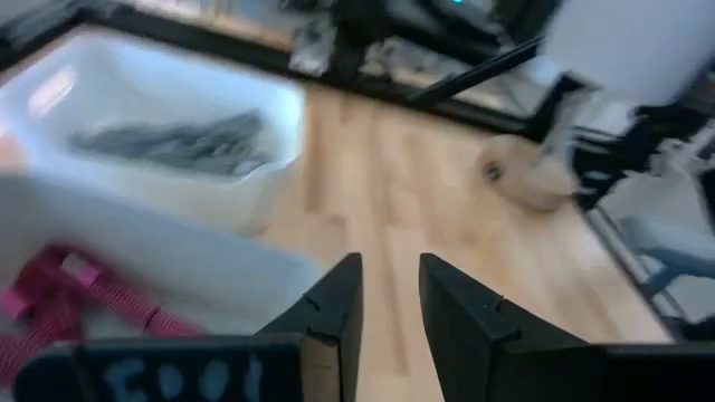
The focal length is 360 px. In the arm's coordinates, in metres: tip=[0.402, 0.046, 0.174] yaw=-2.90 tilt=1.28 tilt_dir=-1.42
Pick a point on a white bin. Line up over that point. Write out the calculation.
White bin: at (113, 78)
Spot straight below the gripper: below the image
Offset right in the image ≈ -0.231 m
Offset up in the image ≈ 0.270 m
Image right, in the arm's axes = (cos(yaw), sin(yaw)) = (cos(-2.90), sin(-2.90)) = (-0.971, -0.239)
Image up, in the arm's axes = (-sin(yaw), cos(yaw)) = (0.239, -0.971)
Move = offset right × image right + offset up × image up = -0.231 × (-0.971, -0.239) + 0.270 × (0.239, -0.971) = (0.289, -0.207) m
Goal = tip + move = (0.402, 0.046) + (0.289, -0.207) = (0.691, -0.161) m
Length of the move = √(0.289² + (-0.207)²) = 0.355 m
Lined up to begin with (within 0.02 m)? 0.355 ≥ 0.02, so no
